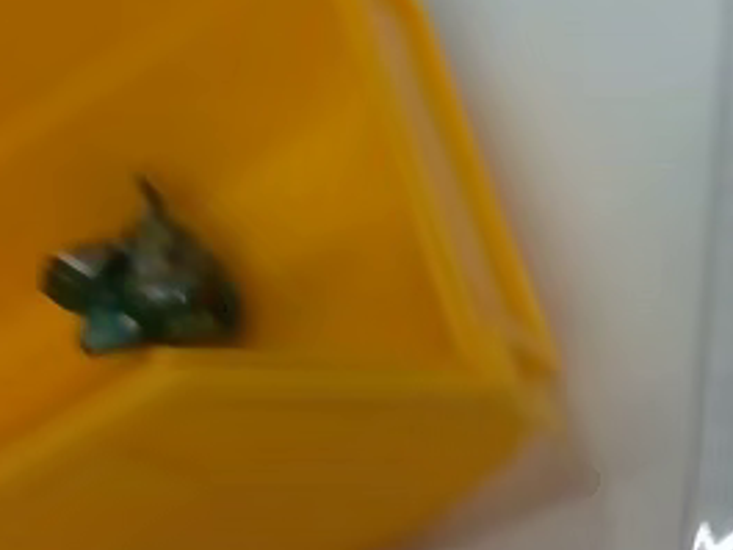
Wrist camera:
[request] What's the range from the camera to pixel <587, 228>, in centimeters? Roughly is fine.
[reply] ~39 cm
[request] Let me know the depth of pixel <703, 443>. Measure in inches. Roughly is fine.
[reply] ~14 in
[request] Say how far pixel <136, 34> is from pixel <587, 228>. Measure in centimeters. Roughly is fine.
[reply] ~12 cm
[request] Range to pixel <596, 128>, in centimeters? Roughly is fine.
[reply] ~40 cm
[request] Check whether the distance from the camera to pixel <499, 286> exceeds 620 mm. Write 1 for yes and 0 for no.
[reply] 0
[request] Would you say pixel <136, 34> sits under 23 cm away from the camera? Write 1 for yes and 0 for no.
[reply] 0
